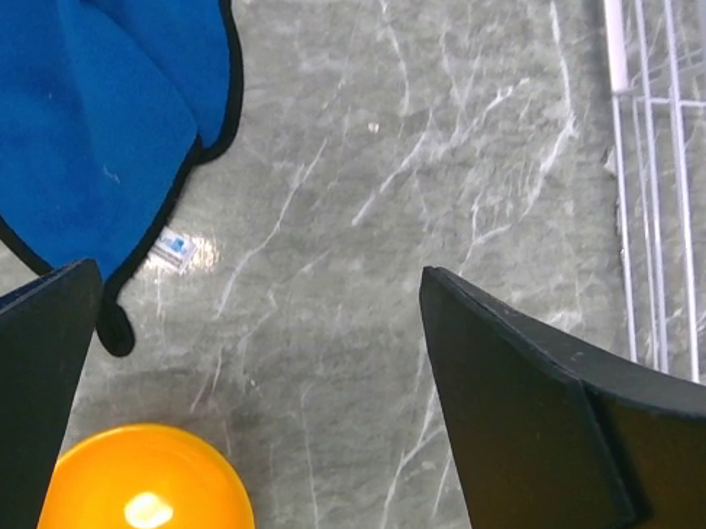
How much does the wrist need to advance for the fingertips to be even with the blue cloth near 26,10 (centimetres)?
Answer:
around 22.9 cm
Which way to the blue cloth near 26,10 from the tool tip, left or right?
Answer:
left
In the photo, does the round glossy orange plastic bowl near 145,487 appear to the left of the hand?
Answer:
yes
